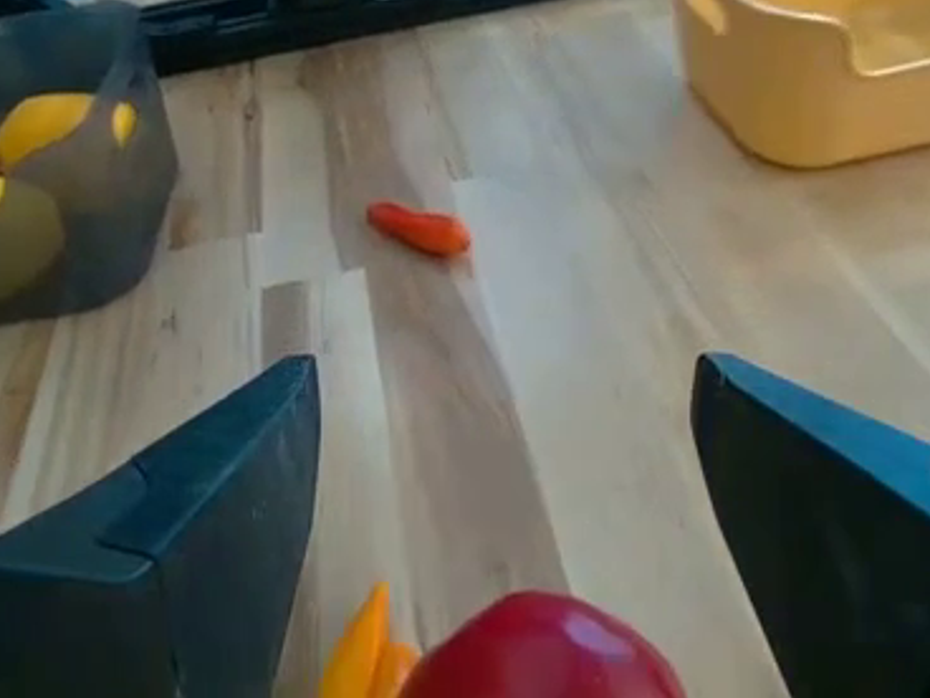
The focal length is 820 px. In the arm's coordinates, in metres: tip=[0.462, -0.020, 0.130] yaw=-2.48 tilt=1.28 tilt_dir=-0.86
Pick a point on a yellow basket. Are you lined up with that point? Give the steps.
Yellow basket: at (916, 6)
Spot straight below the gripper: (554, 668)
Offset right in the image ≈ 0.228 m
Offset up in the image ≈ 0.353 m
Image right, in the arm's axes = (cos(yaw), sin(yaw)) = (cos(-2.48), sin(-2.48)) = (-0.789, -0.614)
Image up, in the arm's axes = (-sin(yaw), cos(yaw)) = (0.614, -0.789)
Move = offset right × image right + offset up × image up = 0.228 × (-0.789, -0.614) + 0.353 × (0.614, -0.789) = (0.037, -0.419) m
Goal = tip + move = (0.462, -0.020) + (0.037, -0.419) = (0.499, -0.439) m
Length of the move = √(0.037² + (-0.419)²) = 0.421 m
Lined up (within 0.02 m)? 0.421 ≥ 0.02, so no
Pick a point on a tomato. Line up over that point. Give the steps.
Tomato: at (544, 651)
Spot straight below the gripper: (554, 668)
Offset right in the image ≈ -0.001 m
Offset up in the image ≈ 0.003 m
Image right, in the arm's axes = (cos(yaw), sin(yaw)) = (cos(-2.48), sin(-2.48)) = (-0.789, -0.614)
Image up, in the arm's axes = (-sin(yaw), cos(yaw)) = (0.614, -0.789)
Move = offset right × image right + offset up × image up = -0.001 × (-0.789, -0.614) + 0.003 × (0.614, -0.789) = (0.003, -0.002) m
Goal = tip + move = (0.462, -0.020) + (0.003, -0.002) = (0.465, -0.022) m
Length of the move = √(0.003² + (-0.002)²) = 0.004 m
Lined up to begin with (within 0.02 m)? 0.004 < 0.02, so yes
